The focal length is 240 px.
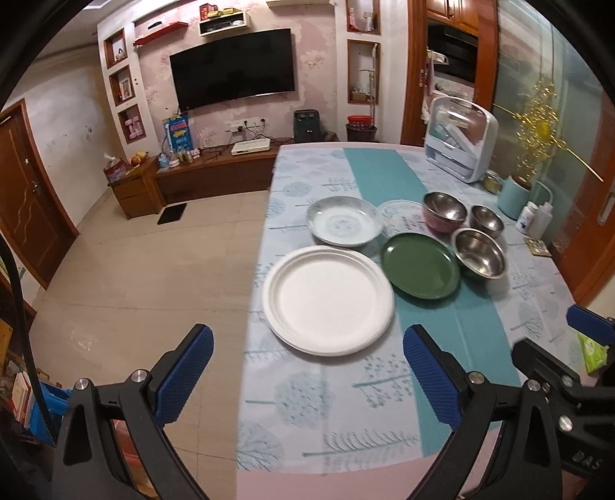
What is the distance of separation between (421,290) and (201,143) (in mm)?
2386

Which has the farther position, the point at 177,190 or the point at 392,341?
the point at 177,190

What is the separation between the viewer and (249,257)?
151.4 centimetres

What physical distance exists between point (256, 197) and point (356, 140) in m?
0.98

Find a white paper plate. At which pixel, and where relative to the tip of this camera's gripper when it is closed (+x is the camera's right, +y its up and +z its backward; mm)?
[329,304], offset (40, -41, -276)

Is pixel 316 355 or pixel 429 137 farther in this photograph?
pixel 429 137

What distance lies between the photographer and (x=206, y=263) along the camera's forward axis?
1.50m

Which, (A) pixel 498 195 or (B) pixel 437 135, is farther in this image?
(B) pixel 437 135

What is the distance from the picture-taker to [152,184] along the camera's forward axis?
182.5 cm

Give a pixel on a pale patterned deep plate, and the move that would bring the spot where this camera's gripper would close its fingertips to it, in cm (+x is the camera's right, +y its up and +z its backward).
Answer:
(345, 220), offset (9.2, 13.0, -41.8)

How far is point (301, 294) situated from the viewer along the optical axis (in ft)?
1.39

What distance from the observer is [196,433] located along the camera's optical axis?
796 mm

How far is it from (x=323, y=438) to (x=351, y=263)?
0.32 meters

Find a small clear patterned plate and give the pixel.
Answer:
(402, 217)

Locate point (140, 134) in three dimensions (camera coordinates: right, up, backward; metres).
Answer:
(-1.707, 1.297, -1.720)

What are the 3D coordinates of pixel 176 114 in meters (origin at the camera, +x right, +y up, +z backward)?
(-1.268, 1.421, -1.722)

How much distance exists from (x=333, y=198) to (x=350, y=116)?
4.940 feet

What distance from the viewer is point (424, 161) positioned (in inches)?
31.79

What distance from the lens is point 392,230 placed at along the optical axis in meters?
0.53

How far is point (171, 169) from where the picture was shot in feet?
6.00

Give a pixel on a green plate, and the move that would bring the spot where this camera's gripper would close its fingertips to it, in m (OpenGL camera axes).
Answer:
[421,270], offset (0.232, 0.015, -0.307)

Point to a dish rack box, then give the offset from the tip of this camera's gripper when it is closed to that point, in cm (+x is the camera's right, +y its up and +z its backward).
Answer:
(461, 139), offset (55.0, 46.5, -49.0)
